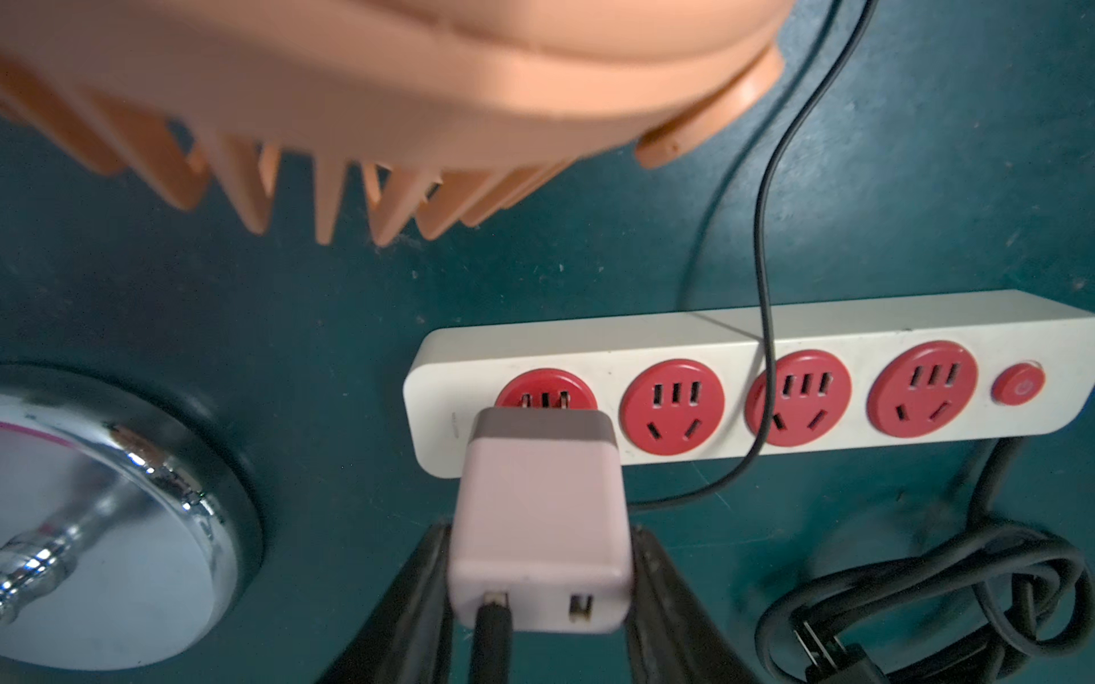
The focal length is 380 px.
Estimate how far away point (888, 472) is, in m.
0.190
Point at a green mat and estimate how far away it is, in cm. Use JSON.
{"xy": [297, 297], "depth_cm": 14.3}
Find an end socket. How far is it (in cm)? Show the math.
Location: (545, 385)
Edge pixels: (504, 387), (590, 389)
Apparent size = √((590 - 504)² + (389 - 387)²) = 86 px
Real size ≈ 2.9 cm
Distance from the camera = focal length · real size / apparent size = 380 · 2.9 / 86 = 12.8 cm
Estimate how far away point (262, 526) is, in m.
0.184
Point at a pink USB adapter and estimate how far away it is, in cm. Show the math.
Location: (539, 509)
Edge pixels: (453, 518), (628, 523)
Apparent size = √((628 - 453)² + (523 - 518)²) = 175 px
Real size ≈ 3.9 cm
Distance from the camera = focal length · real size / apparent size = 380 · 3.9 / 175 = 8.5 cm
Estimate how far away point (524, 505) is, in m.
0.087
